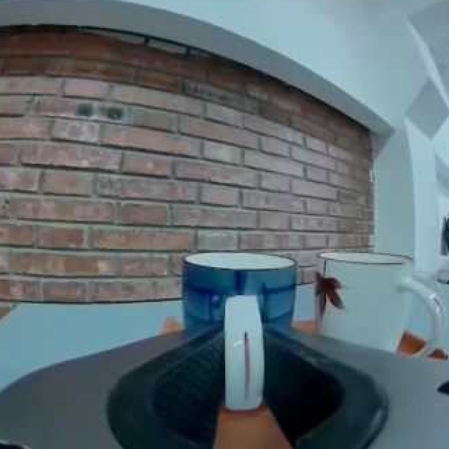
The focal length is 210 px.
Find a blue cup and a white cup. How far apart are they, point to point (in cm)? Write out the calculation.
Blue cup: pixel (238, 286), depth ≈ 11.0 cm
White cup: pixel (367, 298), depth ≈ 12.1 cm
Gap across the image ≈ 8.5 cm
Depth gap = 12.1 - 11.0 = 1.1 cm
Distance = sqrt(gap across the image^2 + depth gap^2) = sqrt(8.5^2 + 1.1^2) = 8.6 cm
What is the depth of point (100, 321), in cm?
33.2
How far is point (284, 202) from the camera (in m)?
0.641
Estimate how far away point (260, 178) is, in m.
0.602
